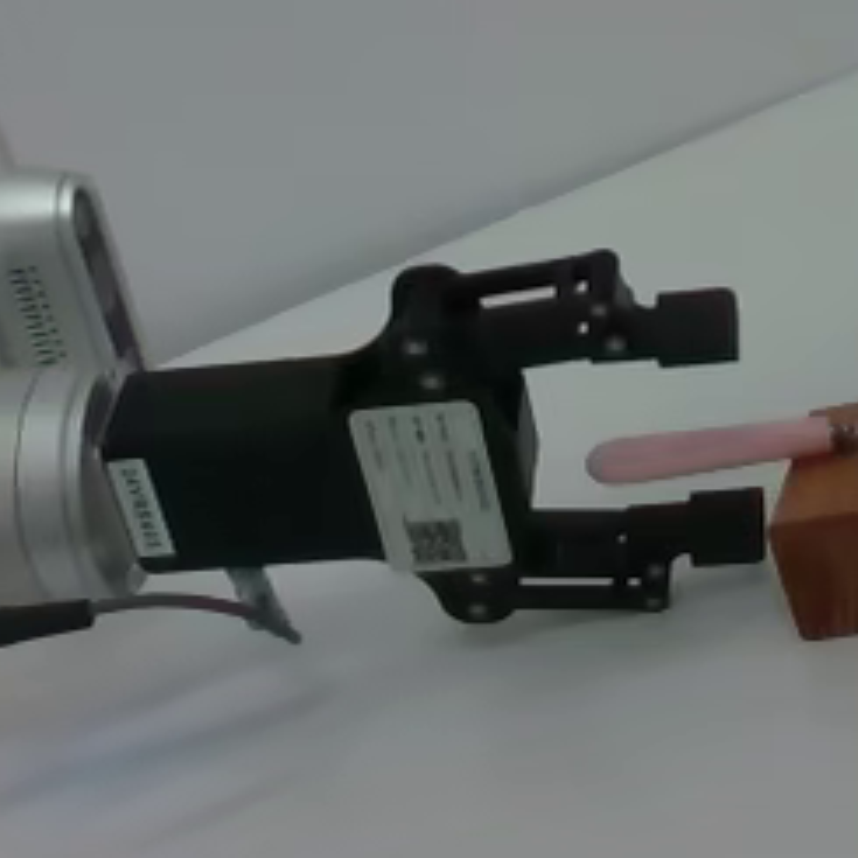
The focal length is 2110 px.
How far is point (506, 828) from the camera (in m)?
0.438
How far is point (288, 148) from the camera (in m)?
0.871
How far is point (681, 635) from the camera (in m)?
0.496
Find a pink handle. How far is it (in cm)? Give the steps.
Pixel: (653, 457)
Edge pixels: (586, 465), (833, 434)
Apparent size = √((833 − 586)² + (465 − 434)²) = 249 px
Real size ≈ 6.0 cm
Depth = focal length × real size ÷ apparent size = 2110 × 6.0 ÷ 249 = 50.8 cm
